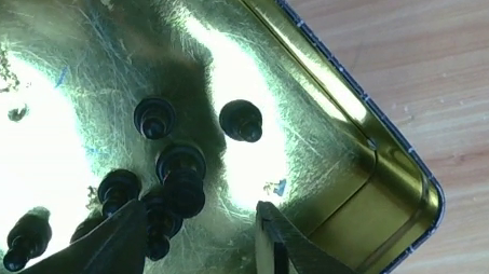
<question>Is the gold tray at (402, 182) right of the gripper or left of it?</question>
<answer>right</answer>
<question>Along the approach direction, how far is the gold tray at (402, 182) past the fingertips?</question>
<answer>1.8 cm</answer>
